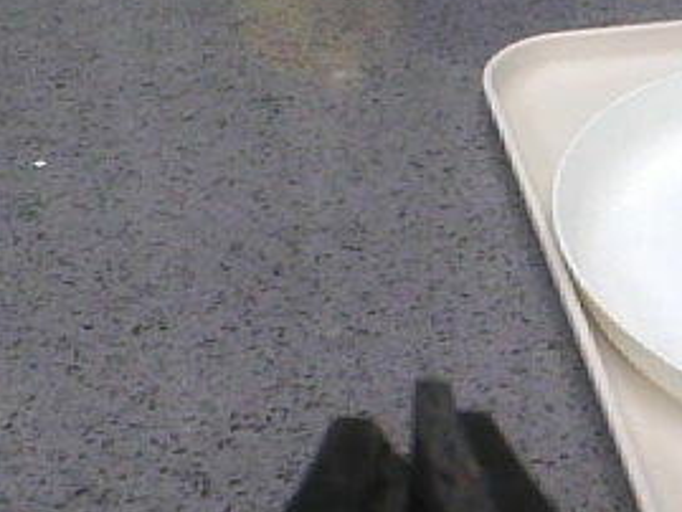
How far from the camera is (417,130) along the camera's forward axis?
424 millimetres

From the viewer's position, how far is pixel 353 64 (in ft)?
1.527

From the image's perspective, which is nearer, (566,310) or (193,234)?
(566,310)

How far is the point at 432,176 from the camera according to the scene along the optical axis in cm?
40.1

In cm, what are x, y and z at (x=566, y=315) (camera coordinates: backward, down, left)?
(-34.0, 1.6, -6.2)

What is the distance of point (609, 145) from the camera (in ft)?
1.263

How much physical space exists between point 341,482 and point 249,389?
0.231 metres

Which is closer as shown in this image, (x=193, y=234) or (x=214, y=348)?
(x=214, y=348)

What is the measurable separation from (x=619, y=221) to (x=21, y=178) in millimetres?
194

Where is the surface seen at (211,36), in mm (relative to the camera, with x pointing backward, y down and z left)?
(-491, -87, 51)

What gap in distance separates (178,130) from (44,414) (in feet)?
0.458

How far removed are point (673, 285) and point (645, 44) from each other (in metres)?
0.138

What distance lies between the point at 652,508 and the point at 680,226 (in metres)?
0.119

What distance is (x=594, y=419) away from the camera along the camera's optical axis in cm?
30.8

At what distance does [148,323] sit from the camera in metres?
0.350

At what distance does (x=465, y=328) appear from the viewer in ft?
1.114

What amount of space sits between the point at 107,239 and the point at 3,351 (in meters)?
0.054

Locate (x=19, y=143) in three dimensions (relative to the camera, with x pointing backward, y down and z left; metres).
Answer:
(-0.432, -0.039, 0.110)

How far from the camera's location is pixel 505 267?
1.180 feet

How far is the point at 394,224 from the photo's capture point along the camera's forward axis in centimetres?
38.0
